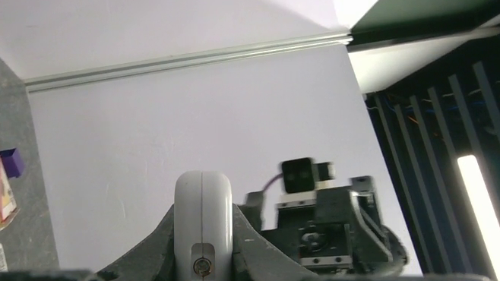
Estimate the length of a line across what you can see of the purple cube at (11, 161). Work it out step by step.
Physical size ≈ 4.7 cm
Endpoints: (6, 150), (19, 176)
Size in the image = √((19 - 6)² + (176 - 150)²) = 29 px
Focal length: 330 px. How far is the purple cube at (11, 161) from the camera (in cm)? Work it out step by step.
Depth = focal length · physical size / size in the image = 330 · 4.7 / 29 = 53.5 cm
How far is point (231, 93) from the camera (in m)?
0.93
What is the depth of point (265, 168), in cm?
90.7
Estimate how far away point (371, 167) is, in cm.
95.7
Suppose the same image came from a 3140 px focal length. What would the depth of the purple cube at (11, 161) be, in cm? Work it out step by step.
Depth = focal length · physical size / size in the image = 3140 · 4.7 / 29 = 508.9 cm
